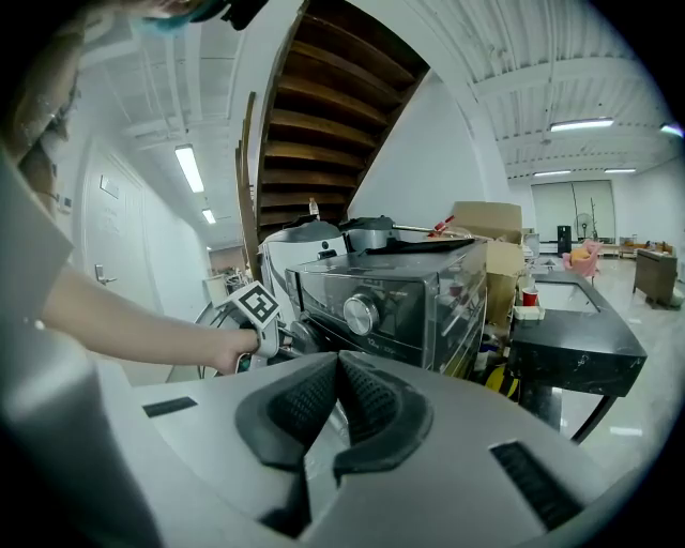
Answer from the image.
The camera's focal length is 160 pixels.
### In this picture, how far from the camera is the surface at (303, 187) (feet)? Just the number.
5.5

### Depth-wise, the surface at (204, 254) or the control knob seen at (362, 314): which comes first?
control knob seen at (362, 314)

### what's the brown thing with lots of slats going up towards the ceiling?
it's a wooden staircase seen from below.

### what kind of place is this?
a white-walled indoor room, like a workshop or office

### Report the depth difference of the surface at (348, 214) with respect to the surface at (422, 352). In feet, please. Just the number.
6.7

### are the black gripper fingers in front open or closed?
closed, with the tips together

### is the surface at (419, 225) further away than 10 feet from cam
No.

